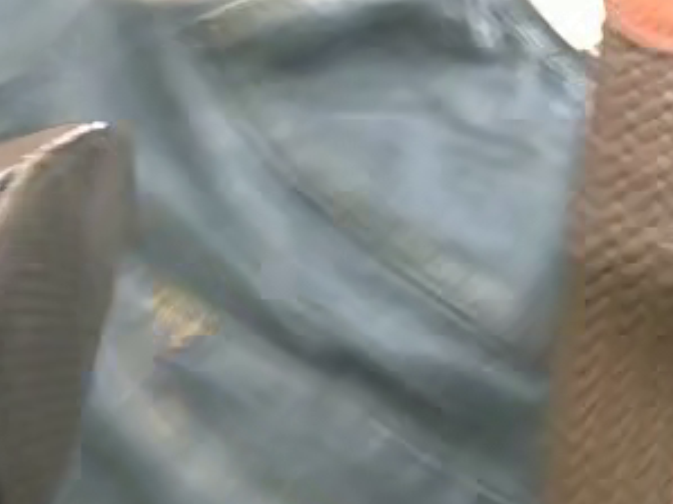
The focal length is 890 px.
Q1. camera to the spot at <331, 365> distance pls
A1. around 26.1 centimeters

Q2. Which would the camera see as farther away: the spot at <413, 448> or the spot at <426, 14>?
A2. the spot at <426, 14>

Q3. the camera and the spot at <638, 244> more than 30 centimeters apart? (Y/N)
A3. N

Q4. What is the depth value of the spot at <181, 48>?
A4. around 31.8 centimeters

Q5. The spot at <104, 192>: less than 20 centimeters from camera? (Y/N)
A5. Y

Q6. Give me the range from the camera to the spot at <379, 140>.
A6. around 32.6 centimeters

